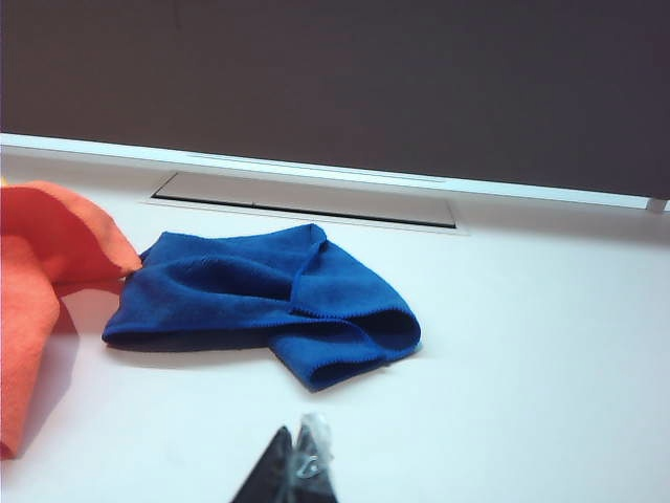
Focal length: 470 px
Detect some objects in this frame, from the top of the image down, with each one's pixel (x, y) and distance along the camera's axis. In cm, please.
1. orange cloth: [51, 234], 35.5 cm
2. blue cloth: [330, 319], 35.3 cm

